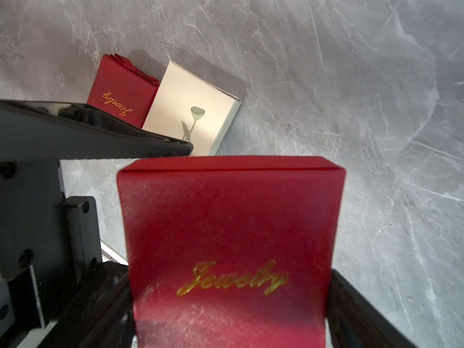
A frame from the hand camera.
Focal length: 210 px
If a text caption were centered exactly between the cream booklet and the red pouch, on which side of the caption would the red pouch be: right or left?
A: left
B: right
A

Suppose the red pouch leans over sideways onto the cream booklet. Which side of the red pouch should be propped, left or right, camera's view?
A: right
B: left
A

